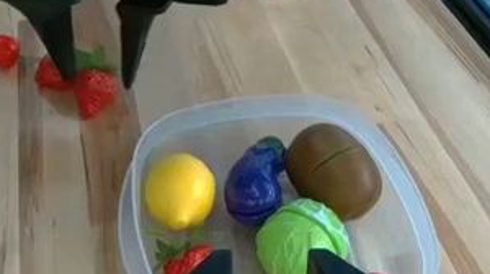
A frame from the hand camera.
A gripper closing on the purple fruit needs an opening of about 31 millimetres.
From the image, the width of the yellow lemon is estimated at 42 millimetres.
